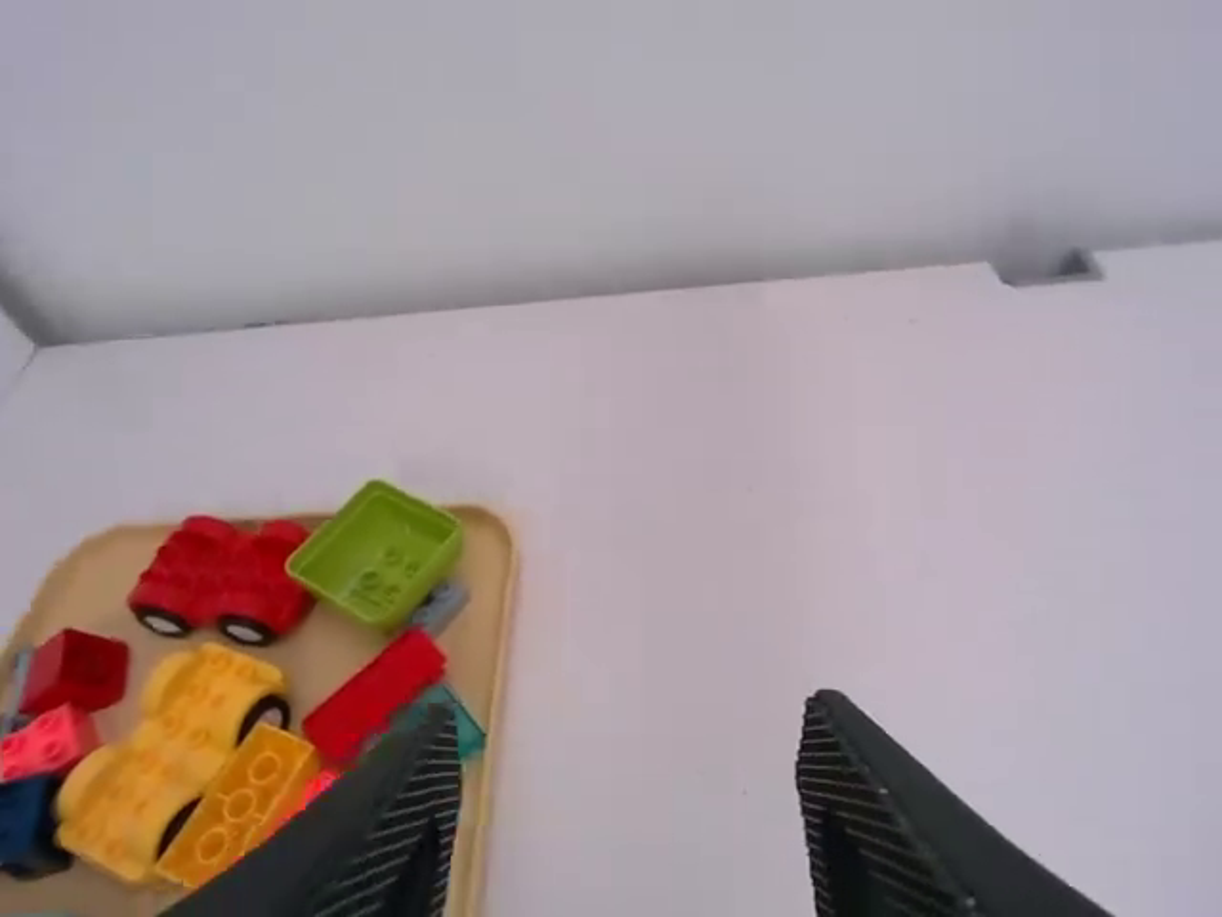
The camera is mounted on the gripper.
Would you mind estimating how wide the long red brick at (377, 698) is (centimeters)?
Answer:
2.3 cm
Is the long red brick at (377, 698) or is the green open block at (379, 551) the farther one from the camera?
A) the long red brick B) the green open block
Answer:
B
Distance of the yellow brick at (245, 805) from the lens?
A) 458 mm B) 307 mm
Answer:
B
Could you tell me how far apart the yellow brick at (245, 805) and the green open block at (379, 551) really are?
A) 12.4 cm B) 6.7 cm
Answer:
A
